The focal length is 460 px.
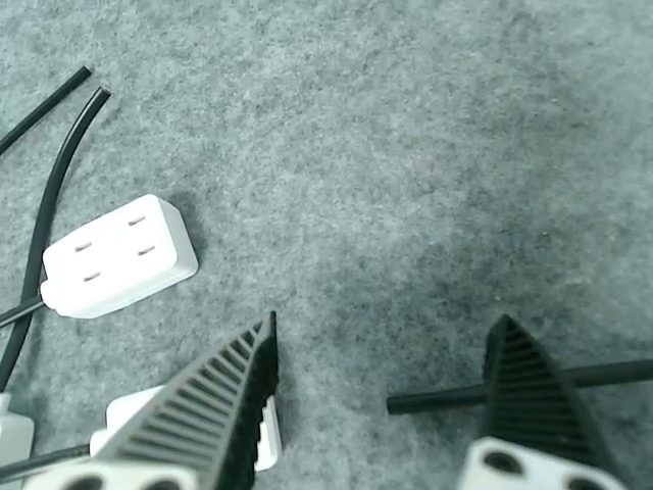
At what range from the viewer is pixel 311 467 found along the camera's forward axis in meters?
0.149

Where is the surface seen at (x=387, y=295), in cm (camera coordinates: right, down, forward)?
(2.1, 1.7, 15.7)

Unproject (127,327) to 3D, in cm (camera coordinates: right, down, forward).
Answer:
(-7.5, 3.1, 17.6)

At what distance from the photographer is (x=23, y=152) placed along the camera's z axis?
0.208 m

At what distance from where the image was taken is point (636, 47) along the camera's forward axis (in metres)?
0.158

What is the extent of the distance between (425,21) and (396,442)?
15.4 cm

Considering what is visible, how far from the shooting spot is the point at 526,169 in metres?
0.157

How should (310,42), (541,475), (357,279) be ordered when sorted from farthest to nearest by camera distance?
(310,42) → (357,279) → (541,475)

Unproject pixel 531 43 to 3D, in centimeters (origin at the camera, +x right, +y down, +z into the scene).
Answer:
(7.5, -7.3, 16.8)

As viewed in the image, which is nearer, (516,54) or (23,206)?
(516,54)

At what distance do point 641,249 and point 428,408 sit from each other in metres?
0.083

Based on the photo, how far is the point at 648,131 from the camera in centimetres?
15.1

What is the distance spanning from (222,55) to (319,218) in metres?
0.086

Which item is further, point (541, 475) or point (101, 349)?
point (101, 349)

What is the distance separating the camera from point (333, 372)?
0.508 ft

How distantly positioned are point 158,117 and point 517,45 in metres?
0.144

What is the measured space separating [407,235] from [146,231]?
0.299ft

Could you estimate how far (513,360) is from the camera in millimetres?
100

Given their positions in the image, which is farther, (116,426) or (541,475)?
(116,426)

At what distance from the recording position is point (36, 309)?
6.95 inches

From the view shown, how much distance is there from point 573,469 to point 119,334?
0.157m

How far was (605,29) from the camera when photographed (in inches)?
6.40

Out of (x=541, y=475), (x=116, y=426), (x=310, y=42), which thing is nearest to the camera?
(x=541, y=475)
